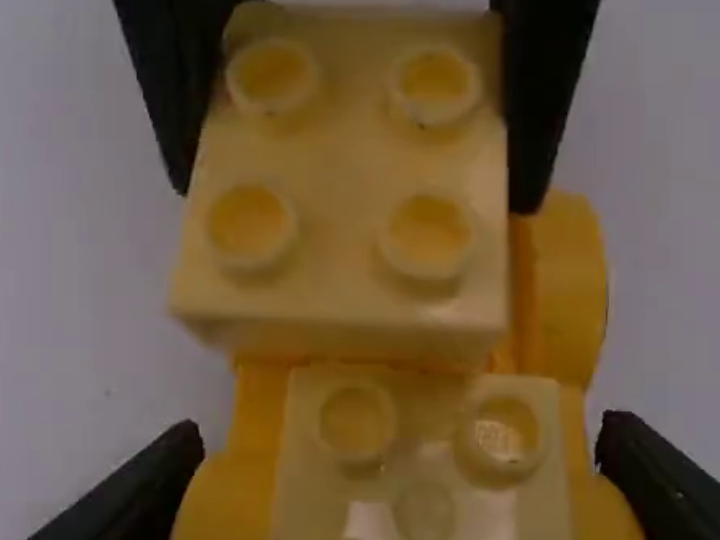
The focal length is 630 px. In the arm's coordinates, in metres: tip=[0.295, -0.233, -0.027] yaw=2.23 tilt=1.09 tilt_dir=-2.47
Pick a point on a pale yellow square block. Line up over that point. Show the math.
Pale yellow square block: at (343, 264)
Where the gripper would land: (404, 452)
Error right in the picture ≈ -0.005 m
Error up in the picture ≈ 0.006 m
Picture right, in the arm's axes = (cos(yaw), sin(yaw)) = (cos(2.23), sin(2.23)) = (-0.612, 0.790)
Picture up, in the arm's axes = (-sin(yaw), cos(yaw)) = (-0.790, -0.612)
Move = error right · picture right + error up · picture up = -0.005 · (-0.612, 0.790) + 0.006 · (-0.790, -0.612) = (-0.002, -0.008) m
Target = tip + move = (0.295, -0.233) + (-0.002, -0.008) = (0.293, -0.241) m
Distance to move = √((-0.002)² + (-0.008)²) = 0.008 m
Lined up before the move (within 0.02 m)? 0.008 < 0.02, so yes
